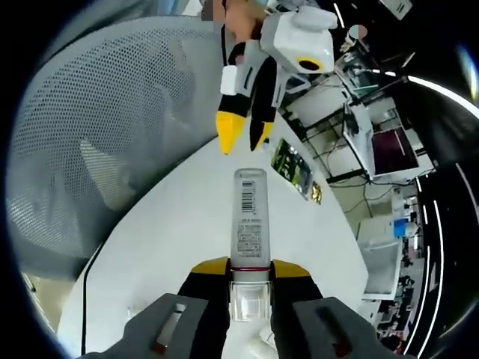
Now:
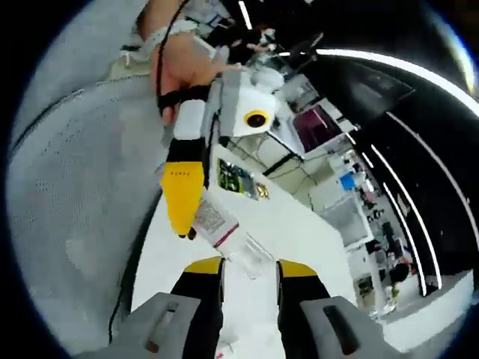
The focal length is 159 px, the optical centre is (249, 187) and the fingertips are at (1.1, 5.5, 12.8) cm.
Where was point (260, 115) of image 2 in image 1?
[313, 63]
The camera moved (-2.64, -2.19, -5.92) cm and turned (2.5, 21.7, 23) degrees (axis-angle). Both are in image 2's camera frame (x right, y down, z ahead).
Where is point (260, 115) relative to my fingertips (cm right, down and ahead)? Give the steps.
Match in image 1: (313, 63)
Lens distortion: too large to triangulate
Depth ≈ 15.9 cm
Right of the camera ≈ 1.1 cm
Down from the camera ≈ -7.8 cm
From the fingertips = (right, down, depth) − fingertips = (1.1, -7.8, 15.9) − (1.1, 5.5, 12.8) = (0.0, -13.3, 3.1) cm
Is that point where the fingertips would close? no
